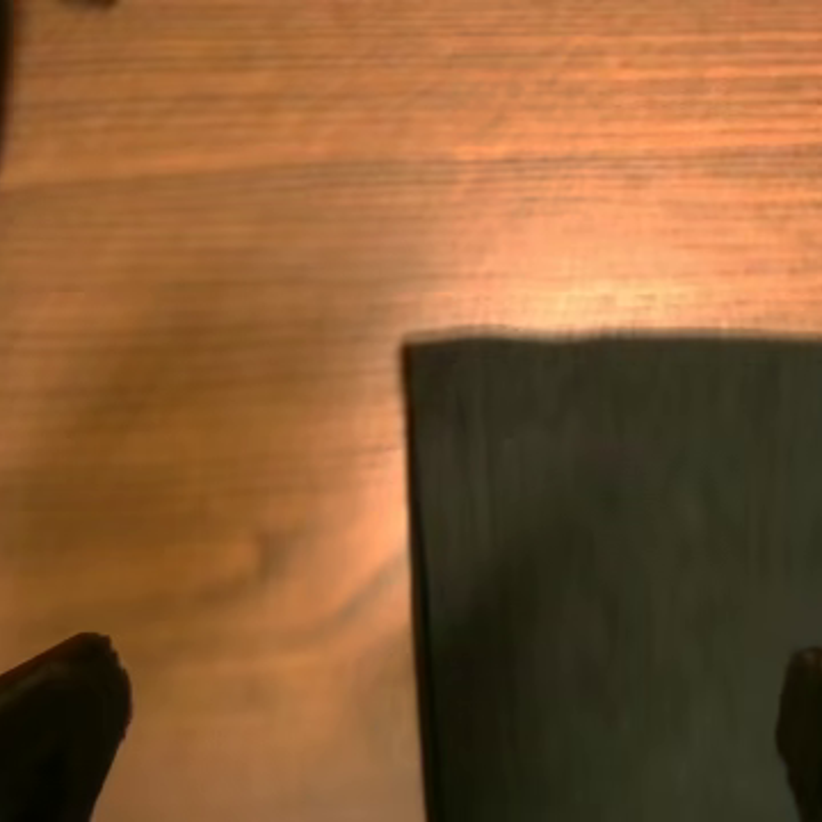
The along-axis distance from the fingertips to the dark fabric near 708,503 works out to 0.09 meters.
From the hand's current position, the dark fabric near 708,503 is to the right.
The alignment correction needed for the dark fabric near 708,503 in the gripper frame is 0.06 meters to the right and 0.03 meters down.
